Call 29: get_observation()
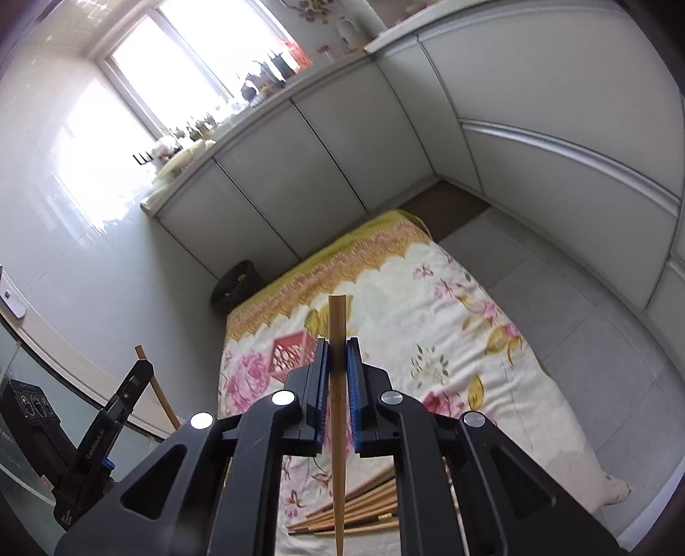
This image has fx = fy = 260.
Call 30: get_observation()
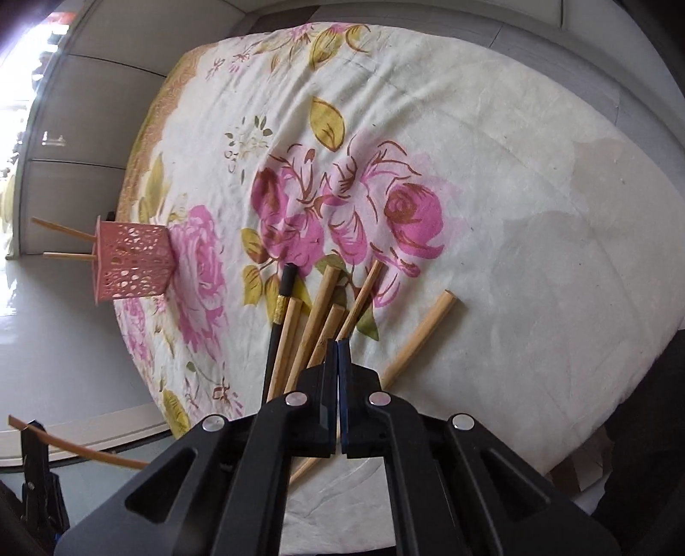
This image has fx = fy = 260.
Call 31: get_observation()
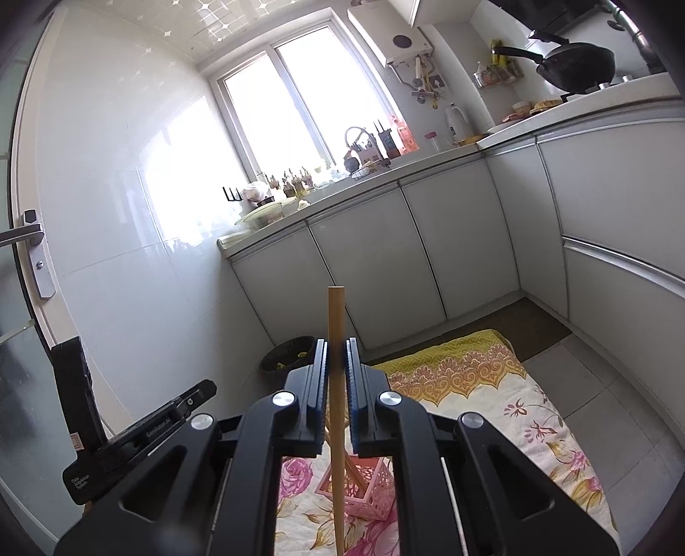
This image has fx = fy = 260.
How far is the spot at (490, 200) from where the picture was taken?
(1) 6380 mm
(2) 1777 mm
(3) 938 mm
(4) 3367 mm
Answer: 3
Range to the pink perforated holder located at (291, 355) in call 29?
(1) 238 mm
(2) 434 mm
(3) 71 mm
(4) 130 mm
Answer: 2
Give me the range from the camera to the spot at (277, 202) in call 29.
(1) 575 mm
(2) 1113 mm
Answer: 2
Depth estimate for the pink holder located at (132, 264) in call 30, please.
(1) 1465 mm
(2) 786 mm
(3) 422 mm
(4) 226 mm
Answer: 4
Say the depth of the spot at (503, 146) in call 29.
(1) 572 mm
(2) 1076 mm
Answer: 1
